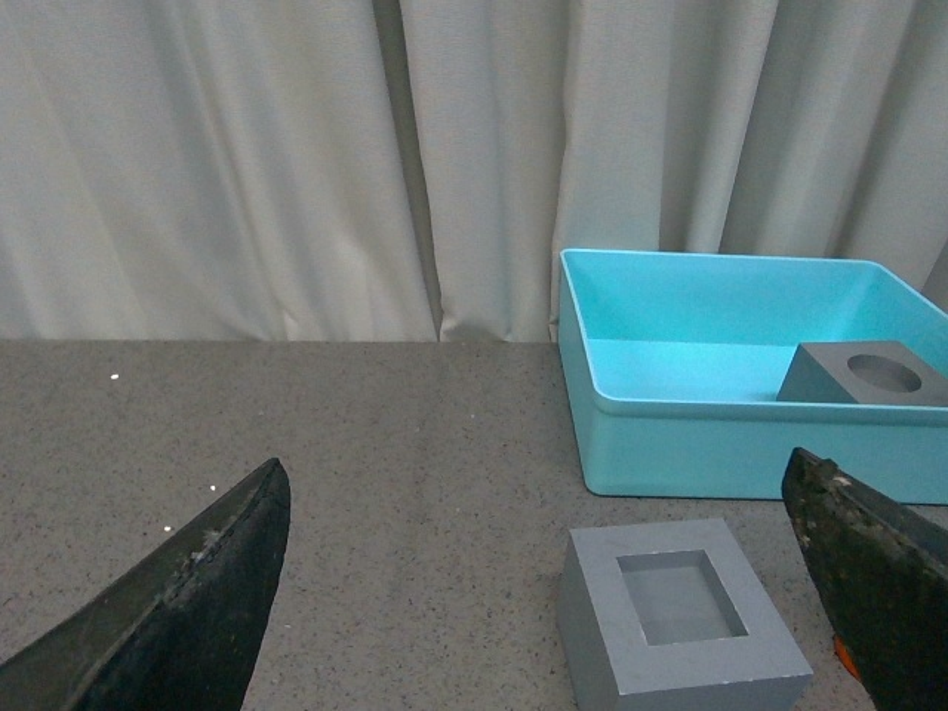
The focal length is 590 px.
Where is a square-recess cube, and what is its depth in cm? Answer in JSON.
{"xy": [670, 621], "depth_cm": 29.7}
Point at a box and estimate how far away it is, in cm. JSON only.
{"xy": [679, 344], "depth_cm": 63.4}
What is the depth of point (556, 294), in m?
0.605
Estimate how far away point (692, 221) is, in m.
0.579
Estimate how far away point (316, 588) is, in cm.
37.8
